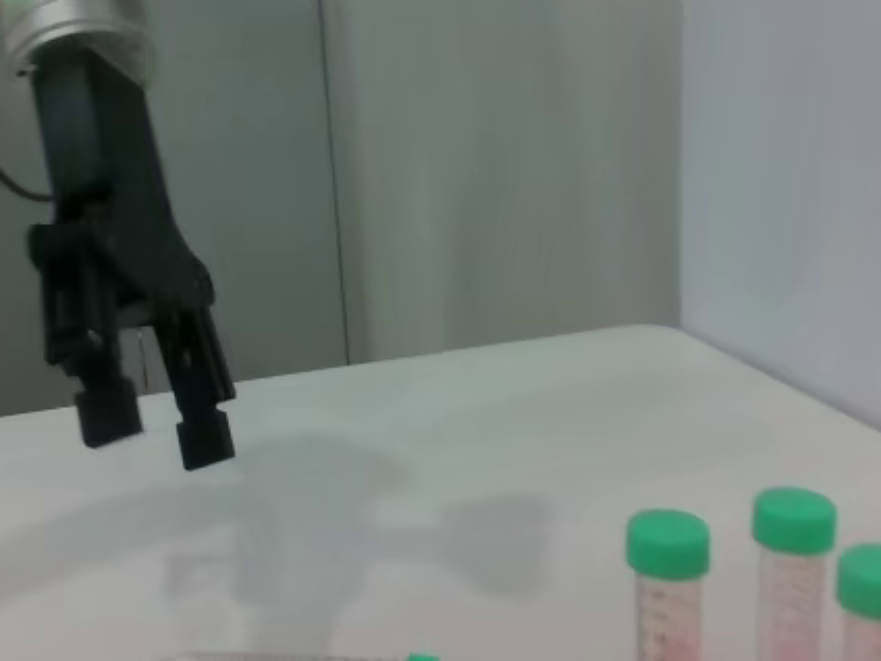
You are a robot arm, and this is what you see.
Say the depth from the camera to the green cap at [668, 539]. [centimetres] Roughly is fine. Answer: 34 centimetres
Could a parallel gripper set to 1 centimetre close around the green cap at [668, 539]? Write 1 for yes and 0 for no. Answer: 0
